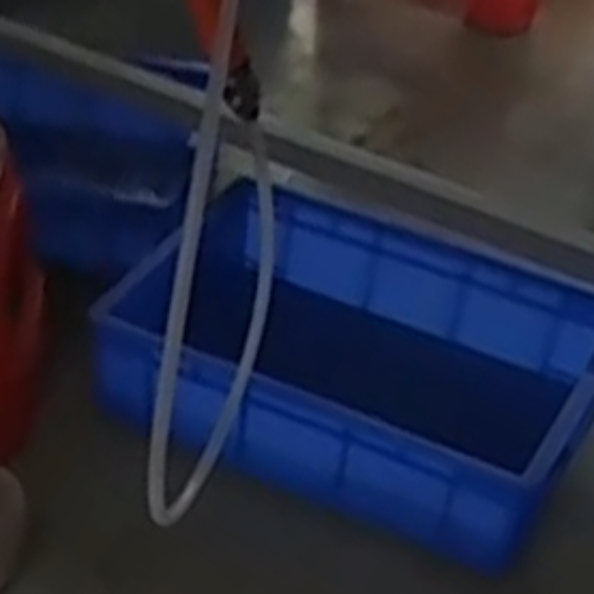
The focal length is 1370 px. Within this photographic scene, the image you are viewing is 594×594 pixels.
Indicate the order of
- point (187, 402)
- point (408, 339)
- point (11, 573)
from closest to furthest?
point (11, 573) < point (187, 402) < point (408, 339)

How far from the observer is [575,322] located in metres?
1.31

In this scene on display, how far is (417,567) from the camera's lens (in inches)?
44.94

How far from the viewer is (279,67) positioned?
1.95 meters

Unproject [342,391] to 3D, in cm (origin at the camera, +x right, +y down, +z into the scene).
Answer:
(4.8, 10.2, 148.1)

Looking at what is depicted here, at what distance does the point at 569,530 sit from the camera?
112.0cm

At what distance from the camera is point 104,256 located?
1.28 m

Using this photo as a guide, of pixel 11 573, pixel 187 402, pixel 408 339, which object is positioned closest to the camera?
pixel 11 573

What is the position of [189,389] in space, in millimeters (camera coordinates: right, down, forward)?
(-90, 77, 1147)

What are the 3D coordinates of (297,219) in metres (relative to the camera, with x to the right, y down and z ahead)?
(-0.001, -0.077, 1.399)

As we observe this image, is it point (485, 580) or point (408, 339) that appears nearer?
point (485, 580)

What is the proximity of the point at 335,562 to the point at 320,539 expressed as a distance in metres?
0.02

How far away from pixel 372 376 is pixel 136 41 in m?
0.63

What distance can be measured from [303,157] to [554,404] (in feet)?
1.13

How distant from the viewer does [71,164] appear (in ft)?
5.65

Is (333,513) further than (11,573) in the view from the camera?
Yes

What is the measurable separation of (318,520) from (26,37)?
70.6 cm

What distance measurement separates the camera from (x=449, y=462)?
1076 millimetres

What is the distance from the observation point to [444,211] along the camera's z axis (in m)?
1.31

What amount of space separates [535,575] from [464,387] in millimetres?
317

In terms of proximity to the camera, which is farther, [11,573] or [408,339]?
[408,339]

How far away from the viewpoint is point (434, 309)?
4.500 feet

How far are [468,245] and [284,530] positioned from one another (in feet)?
1.12
